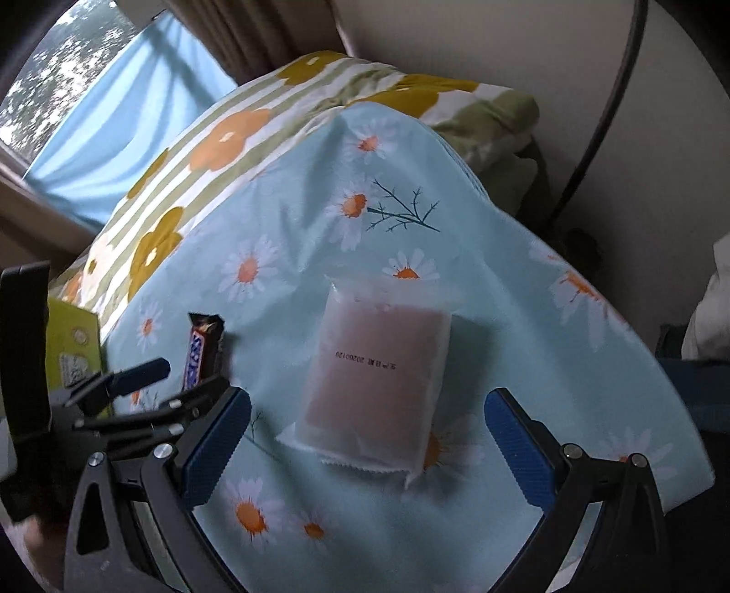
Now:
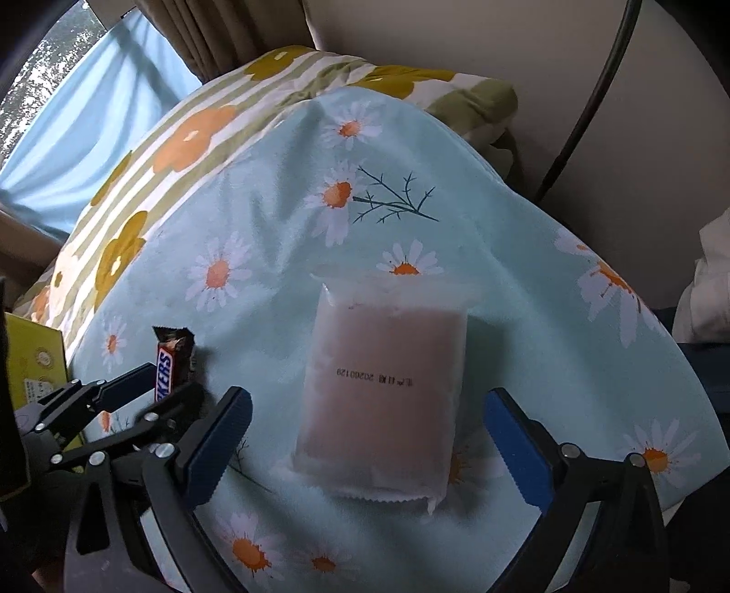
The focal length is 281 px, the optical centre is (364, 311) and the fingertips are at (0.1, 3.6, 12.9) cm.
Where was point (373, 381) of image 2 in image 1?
[363, 363]
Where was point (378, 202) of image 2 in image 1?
[388, 213]
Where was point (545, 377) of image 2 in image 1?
[527, 376]
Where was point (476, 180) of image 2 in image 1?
[468, 198]
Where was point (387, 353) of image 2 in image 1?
[376, 341]
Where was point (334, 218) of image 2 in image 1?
[349, 226]
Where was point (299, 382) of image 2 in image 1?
[308, 364]
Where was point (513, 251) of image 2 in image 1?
[498, 260]
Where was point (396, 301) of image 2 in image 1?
[389, 299]
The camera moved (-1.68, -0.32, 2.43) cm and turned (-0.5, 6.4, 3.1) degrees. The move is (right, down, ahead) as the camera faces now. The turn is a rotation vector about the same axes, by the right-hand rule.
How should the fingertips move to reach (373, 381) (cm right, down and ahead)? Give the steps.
In image 1: (363, 363)
Lens distortion: small
With the camera's turn undone = (363, 363) rotated by (0.5, -6.4, -3.1) degrees = (334, 362)
Disparity in x = 334 - 373 = -39 px
Pixels from centre = 334 - 364 = -30 px
Depth = (focal length · move right - pixels from centre · move ahead) / disparity = (281 · (-1.68) - (-30) · 2.43) / (-39) = (-472.08 - (-72.9)) / (-39) = -399.18 / (-39) = 10.2 cm
Right of the camera = (x - centre x) · depth / focal length = (373 - 364) · 10.2 / 281 = 0.3 cm
Down from the camera = (y - centre y) · depth / focal length = (381 - 311) · 10.2 / 281 = 2.5 cm
From the fingertips = (right, down, depth) - fingertips = (0.3, 2.5, 10.2) - (0.1, 3.6, 12.9) = (0.2, -1.1, -2.7) cm
Is that point where the fingertips would close? maybe
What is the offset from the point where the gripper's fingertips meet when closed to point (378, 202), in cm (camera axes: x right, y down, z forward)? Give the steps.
In image 1: (388, 213)
Lens distortion: small
With the camera's turn undone = (388, 213) rotated by (0.5, -6.4, -3.1) degrees = (351, 210)
Disparity in x = 351 - 378 = -27 px
Pixels from centre = 351 - 364 = -13 px
Depth = (focal length · move right - pixels from centre · move ahead) / disparity = (281 · (-1.68) - (-13) · 2.43) / (-27) = (-472.08 - (-31.59)) / (-27) = -440.49 / (-27) = 16.3 cm
Right of the camera ≈ 0.8 cm
Down from the camera ≈ -6.7 cm
From the fingertips = (right, down, depth) - fingertips = (0.8, -6.7, 16.3) - (0.1, 3.6, 12.9) = (0.7, -10.3, 3.4) cm
Is that point where the fingertips would close? no
